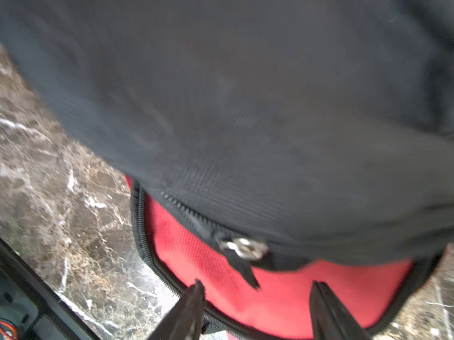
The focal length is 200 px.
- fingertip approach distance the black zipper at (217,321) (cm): 3.3
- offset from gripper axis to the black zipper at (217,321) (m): left 0.032, then down 0.078
